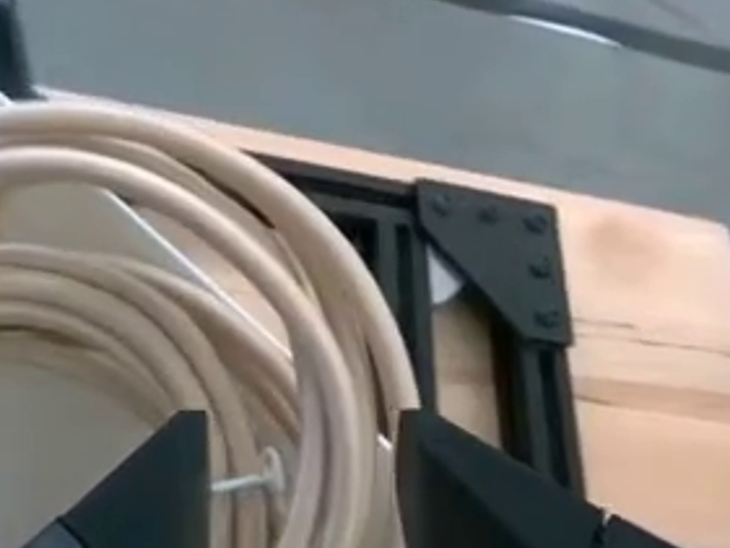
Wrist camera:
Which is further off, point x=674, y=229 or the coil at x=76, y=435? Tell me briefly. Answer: Probably point x=674, y=229.
